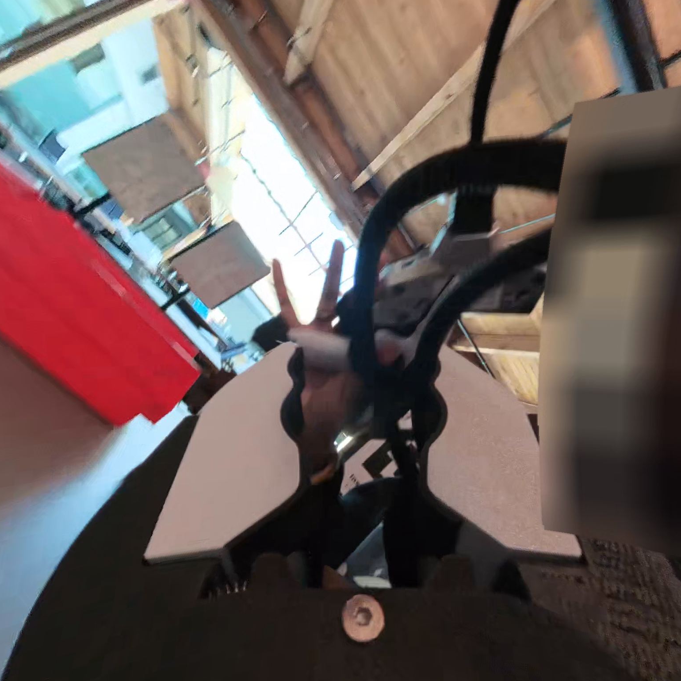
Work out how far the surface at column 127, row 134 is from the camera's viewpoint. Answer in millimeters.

Close to 1377 millimeters.

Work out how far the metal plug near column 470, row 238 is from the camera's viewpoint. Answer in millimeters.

Close to 187 millimeters.

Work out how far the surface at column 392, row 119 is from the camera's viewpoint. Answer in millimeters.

Close to 3691 millimeters.

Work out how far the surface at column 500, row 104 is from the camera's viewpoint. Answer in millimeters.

Close to 2717 millimeters.

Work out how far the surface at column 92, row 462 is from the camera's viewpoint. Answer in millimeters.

Close to 299 millimeters.

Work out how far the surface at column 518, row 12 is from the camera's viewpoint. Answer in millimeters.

Close to 2048 millimeters.

